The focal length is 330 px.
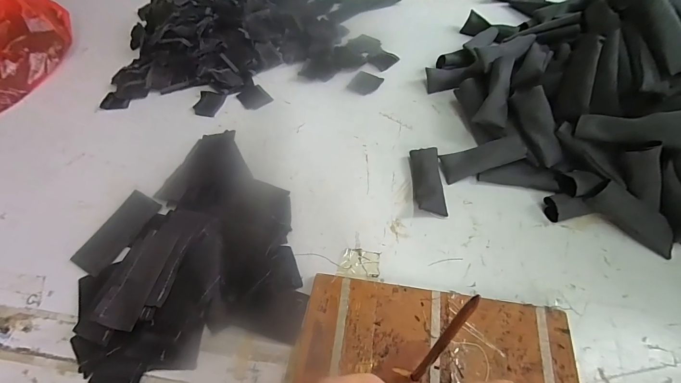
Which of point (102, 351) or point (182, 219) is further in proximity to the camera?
point (182, 219)

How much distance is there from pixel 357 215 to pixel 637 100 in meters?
0.37

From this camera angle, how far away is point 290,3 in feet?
2.40

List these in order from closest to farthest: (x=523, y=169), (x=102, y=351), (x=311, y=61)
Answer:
1. (x=102, y=351)
2. (x=523, y=169)
3. (x=311, y=61)

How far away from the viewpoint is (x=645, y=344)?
34.0 cm

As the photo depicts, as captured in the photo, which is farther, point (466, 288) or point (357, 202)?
point (357, 202)

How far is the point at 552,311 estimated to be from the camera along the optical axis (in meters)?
0.35

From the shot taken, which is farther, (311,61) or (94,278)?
(311,61)

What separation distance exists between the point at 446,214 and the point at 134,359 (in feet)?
1.28

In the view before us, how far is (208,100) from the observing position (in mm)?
587

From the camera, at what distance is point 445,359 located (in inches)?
13.06

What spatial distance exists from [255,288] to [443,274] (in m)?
0.22

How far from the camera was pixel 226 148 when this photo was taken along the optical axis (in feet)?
1.67

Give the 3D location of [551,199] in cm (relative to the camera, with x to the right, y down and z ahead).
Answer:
(26.5, 1.1, 41.4)

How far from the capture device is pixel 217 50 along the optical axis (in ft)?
2.03

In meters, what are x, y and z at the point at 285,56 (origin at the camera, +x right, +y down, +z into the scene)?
(-0.105, -0.260, 0.635)

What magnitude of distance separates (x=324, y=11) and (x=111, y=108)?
464 mm

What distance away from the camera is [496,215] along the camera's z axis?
1.413 ft

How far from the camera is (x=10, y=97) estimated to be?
613mm

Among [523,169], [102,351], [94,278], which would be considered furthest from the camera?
[523,169]

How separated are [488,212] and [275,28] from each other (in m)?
0.53

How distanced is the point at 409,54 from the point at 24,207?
672mm

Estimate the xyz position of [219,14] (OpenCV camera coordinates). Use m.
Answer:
(-0.242, -0.353, 0.657)
